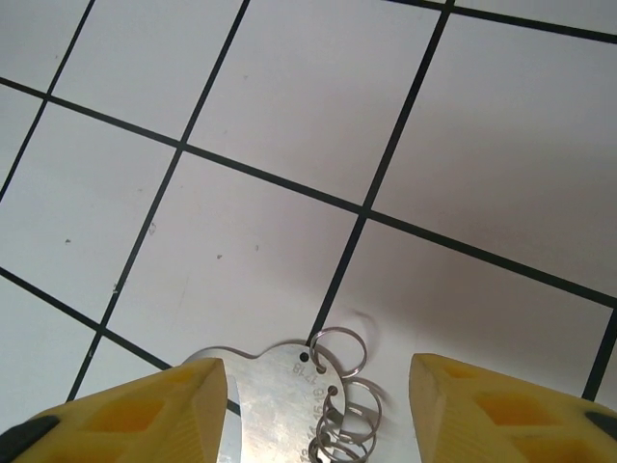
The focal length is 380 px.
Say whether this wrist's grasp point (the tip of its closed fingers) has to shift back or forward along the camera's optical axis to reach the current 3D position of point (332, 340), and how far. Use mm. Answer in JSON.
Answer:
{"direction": "forward", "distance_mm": 67}

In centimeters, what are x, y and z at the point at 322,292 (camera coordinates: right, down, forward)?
(0.6, 2.5, 16.4)

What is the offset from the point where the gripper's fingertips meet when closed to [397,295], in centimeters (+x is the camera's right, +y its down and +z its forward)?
(3.5, -1.0, 6.3)

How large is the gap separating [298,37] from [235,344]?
0.492 ft

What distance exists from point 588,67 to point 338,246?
124 millimetres

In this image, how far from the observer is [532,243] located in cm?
14.7

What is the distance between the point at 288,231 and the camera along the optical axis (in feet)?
0.565

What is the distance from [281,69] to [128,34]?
0.098 meters

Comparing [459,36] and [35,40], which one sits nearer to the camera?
[459,36]

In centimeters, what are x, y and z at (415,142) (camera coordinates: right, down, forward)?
(4.6, -4.0, 16.4)

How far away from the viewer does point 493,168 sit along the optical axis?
155 mm

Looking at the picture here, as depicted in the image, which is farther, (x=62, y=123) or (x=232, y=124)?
(x=62, y=123)

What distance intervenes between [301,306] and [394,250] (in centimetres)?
4.7

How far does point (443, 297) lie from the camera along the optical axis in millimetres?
152

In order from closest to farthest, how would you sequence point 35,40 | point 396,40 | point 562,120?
point 562,120
point 396,40
point 35,40

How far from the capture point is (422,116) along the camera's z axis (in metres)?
0.165

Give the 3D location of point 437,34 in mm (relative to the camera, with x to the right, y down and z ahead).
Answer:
(58, -90, 170)

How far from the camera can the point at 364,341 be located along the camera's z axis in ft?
0.513

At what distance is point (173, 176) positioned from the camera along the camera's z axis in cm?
19.2

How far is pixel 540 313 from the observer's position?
14.3 centimetres

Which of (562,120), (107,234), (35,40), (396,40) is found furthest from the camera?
(35,40)

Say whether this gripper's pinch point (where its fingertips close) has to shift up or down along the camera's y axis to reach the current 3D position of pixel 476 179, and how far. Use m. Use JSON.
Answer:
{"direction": "up", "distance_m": 0.057}

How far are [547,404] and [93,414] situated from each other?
79mm

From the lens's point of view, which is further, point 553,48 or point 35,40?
point 35,40

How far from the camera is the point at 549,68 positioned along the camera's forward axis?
0.510ft

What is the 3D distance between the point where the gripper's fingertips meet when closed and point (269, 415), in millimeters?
81

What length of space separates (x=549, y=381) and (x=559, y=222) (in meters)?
0.060
